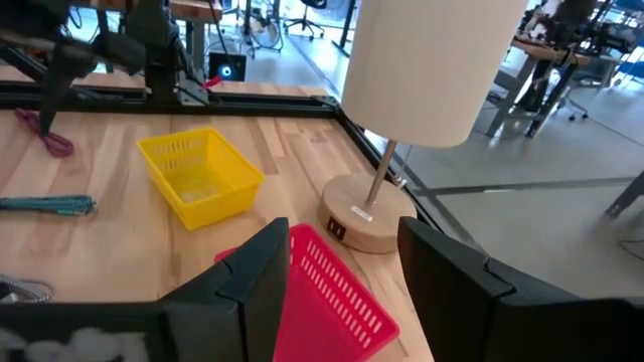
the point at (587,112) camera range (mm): 4149
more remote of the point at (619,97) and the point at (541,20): point at (619,97)
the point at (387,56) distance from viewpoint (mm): 303
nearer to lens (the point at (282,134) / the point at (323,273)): point at (323,273)
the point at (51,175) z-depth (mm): 431
